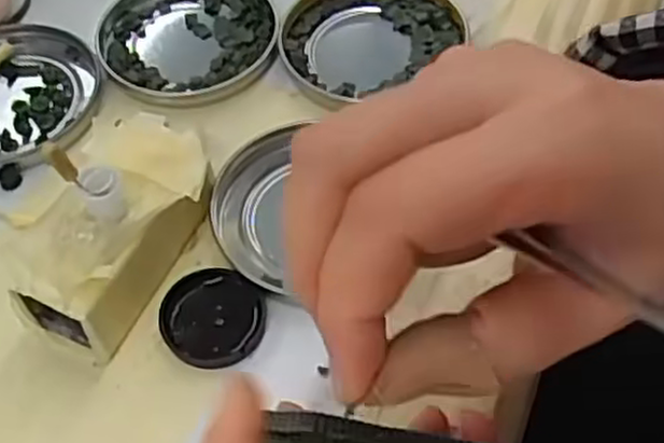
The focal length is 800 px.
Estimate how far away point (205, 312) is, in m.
0.27
